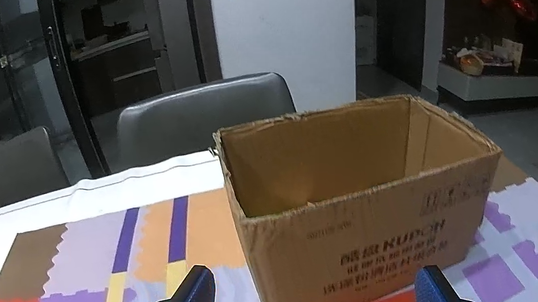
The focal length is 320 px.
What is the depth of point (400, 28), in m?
2.817
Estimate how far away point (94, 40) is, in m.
2.590
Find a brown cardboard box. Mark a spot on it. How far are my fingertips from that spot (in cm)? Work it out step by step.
Where the fingertips would meet: pixel (313, 268), depth ≈ 13.1 cm
Brown cardboard box: pixel (350, 197), depth ≈ 20.9 cm
Forward = object depth − fingertip depth = 20.9 − 13.1 = 7.8 cm
Right of the fingertips ≈ 2.4 cm
Down from the fingertips ≈ -2.8 cm
Straight-line distance = √(forward² + right² + down²) = √(7.8² + 2.4² + (-2.8)²) = 8.6 cm
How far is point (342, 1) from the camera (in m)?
1.179
